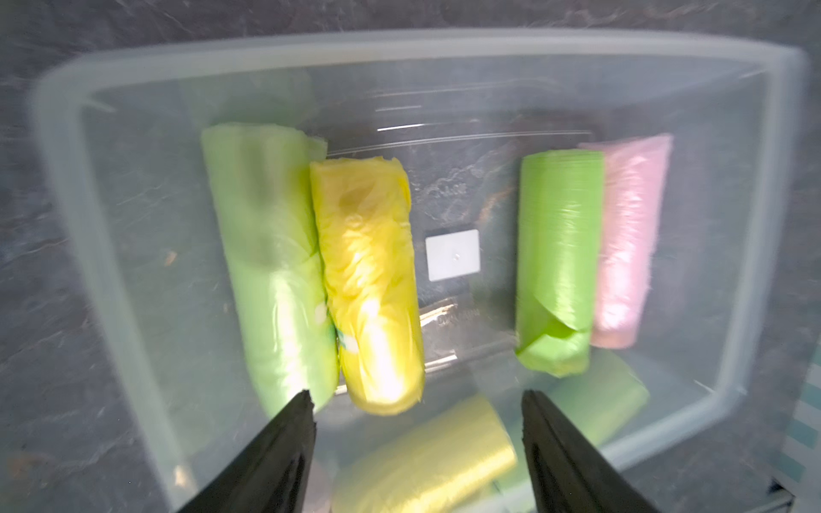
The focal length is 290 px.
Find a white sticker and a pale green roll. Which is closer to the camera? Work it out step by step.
White sticker: pixel (452, 255), depth ≈ 20.7 cm
Pale green roll: pixel (266, 248), depth ≈ 12.8 cm
Compare the depths: 12.8 < 20.7
Closer to the camera: pale green roll
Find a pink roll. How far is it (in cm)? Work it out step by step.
Position in the image: (630, 235)
Opposite edges: (626, 140), (637, 332)
Size in pixels = √((637 − 626)² + (332 − 140)²) = 192 px
Actual size ≈ 13.1 cm
Distance = focal length × actual size ÷ size in pixels = 290 × 13.1 ÷ 192 = 19.8 cm
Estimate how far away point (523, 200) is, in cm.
19.7
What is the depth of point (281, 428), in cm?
7.9
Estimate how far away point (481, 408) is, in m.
0.217
